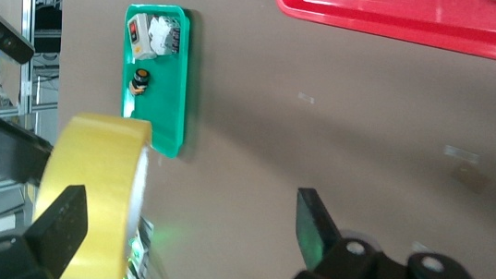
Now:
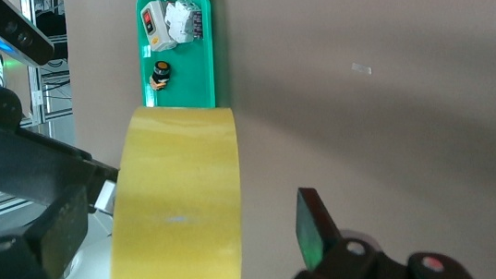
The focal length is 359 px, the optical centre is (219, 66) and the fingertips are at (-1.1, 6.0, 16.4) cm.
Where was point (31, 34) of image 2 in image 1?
[15, 40]
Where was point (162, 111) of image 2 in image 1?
[97, 114]
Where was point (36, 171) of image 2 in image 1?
out of view
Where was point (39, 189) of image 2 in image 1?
out of view
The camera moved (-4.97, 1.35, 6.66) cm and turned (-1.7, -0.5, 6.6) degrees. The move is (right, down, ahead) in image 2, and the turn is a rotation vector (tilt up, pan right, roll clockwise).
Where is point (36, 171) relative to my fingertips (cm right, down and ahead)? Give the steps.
Same point in image 1: out of view, so can't triangulate
Depth by eye ≈ 20.3 cm
Right of the camera ≈ -10.5 cm
Down from the camera ≈ 6.0 cm
From the fingertips = (right, down, depth) − fingertips = (-10.5, 6.0, 20.3) − (-1.1, 6.0, 16.4) = (-9.4, 0.0, 3.9) cm
Would closing now pinch that exact spot? no
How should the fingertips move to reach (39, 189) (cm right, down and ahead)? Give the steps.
Same point in image 1: out of view, so can't triangulate
Depth by eye ≈ 20.3 cm
Right of the camera ≈ -10.3 cm
Down from the camera ≈ 7.1 cm
From the fingertips = (right, down, depth) − fingertips = (-10.3, 7.1, 20.3) − (-1.1, 6.0, 16.4) = (-9.2, 1.1, 3.9) cm
Would closing now pinch that exact spot? no
